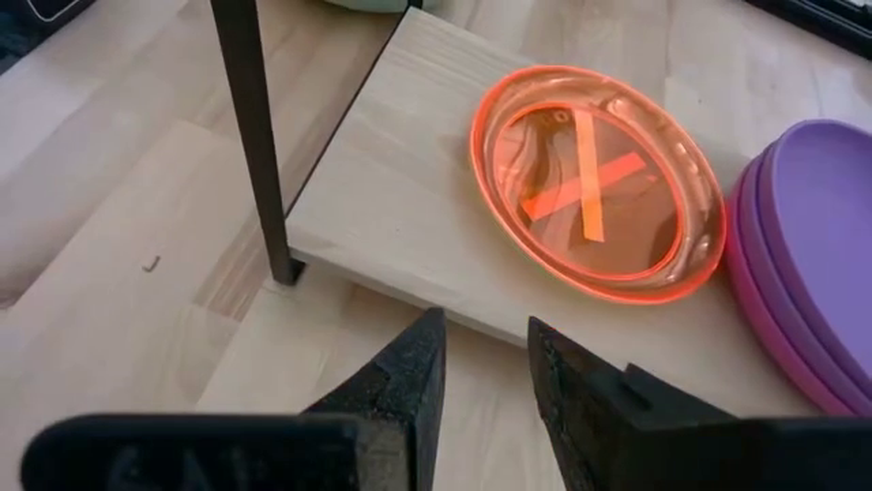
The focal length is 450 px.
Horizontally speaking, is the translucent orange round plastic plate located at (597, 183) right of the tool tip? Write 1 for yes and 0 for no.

1

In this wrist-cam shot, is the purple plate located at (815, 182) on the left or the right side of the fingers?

right

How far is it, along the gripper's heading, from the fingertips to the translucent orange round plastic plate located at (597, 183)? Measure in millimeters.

159 mm

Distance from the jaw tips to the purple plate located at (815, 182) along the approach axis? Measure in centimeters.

18.9 cm

